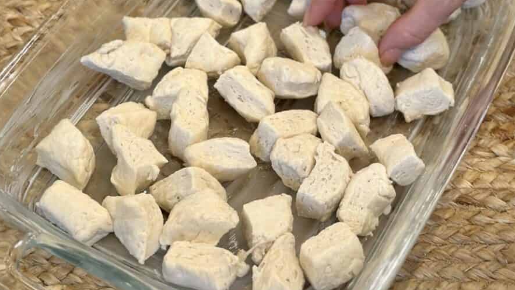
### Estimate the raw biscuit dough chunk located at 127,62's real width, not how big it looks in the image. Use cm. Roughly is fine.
3 centimetres

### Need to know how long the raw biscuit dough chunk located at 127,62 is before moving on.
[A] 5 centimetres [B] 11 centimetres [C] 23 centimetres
A

